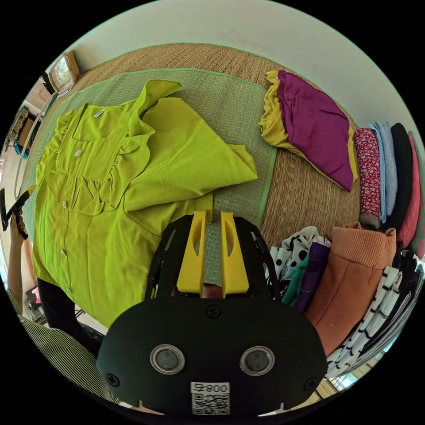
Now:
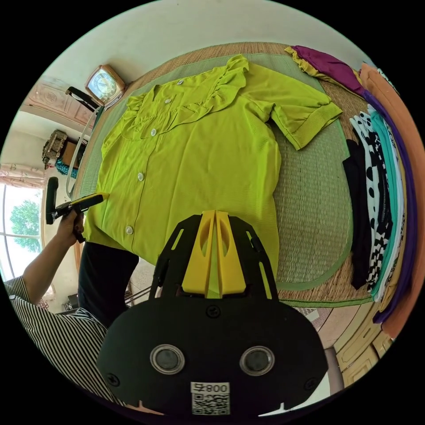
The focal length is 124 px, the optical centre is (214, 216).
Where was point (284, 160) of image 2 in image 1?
hidden
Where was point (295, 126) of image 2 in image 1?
hidden
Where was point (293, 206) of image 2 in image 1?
hidden
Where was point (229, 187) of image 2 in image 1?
[121, 297]
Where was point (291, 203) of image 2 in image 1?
hidden
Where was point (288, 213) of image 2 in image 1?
hidden
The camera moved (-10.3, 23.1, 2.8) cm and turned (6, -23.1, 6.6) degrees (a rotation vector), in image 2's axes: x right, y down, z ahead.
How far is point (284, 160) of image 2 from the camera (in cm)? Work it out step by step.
Same point in image 1: hidden, so can't triangulate
Depth ≈ 15.1 cm
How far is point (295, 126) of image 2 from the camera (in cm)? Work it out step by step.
Same point in image 1: hidden, so can't triangulate
Depth ≈ 13.1 cm
